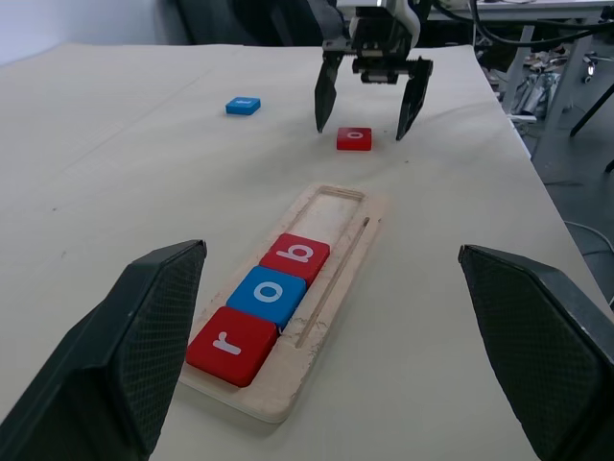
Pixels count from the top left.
What's the range from the camera to the spot at (x=200, y=318)? Give it in centimeters. Roughly is fine.
20 cm

How far from the spot at (x=233, y=299) is the spot at (x=260, y=248)? Give it in centimeters. Roughly is fine.
6 cm

Camera-to-spot at (x=324, y=220) range? Give it in centimeters. Roughly is fine.
28 cm

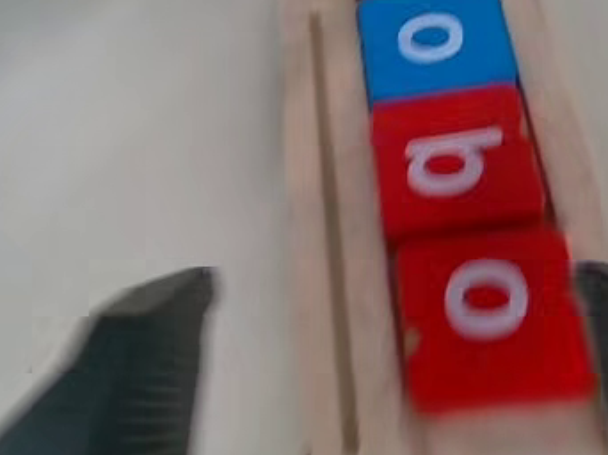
What's the range from the camera to the spot at (x=512, y=23)? Give it in centimeters. Roughly is fine.
16 cm

How far from the spot at (x=141, y=311) is the spot at (x=564, y=86)? Give it in centimeters. Roughly is fine.
11 cm

Camera-to-spot at (x=59, y=400) range? Give it in centimeters. Roughly is fine.
7 cm

